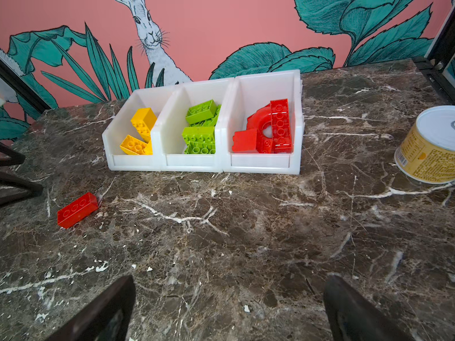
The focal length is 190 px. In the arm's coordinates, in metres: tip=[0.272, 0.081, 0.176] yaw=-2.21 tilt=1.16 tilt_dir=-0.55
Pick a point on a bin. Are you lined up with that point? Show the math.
Bin: at (261, 164)
Spot straight below the gripper: (258, 319)
Gap right in the picture: about 0.025 m
Gap up in the picture: about 0.182 m
Picture right, in the arm's axes = (cos(yaw), sin(yaw)) = (cos(-2.21), sin(-2.21)) = (-0.597, -0.803)
Picture up, in the arm's axes = (-sin(yaw), cos(yaw)) = (0.803, -0.597)
Move = gap right * picture right + gap up * picture up = 0.025 * (-0.597, -0.803) + 0.182 * (0.803, -0.597) = (0.131, -0.129) m
Goal = tip + move = (0.272, 0.081) + (0.131, -0.129) = (0.403, -0.048) m
Length of the move = sqrt(0.131^2 + (-0.129)^2) = 0.184 m
Lined up (within 0.02 m)? 0.184 >= 0.02, so no
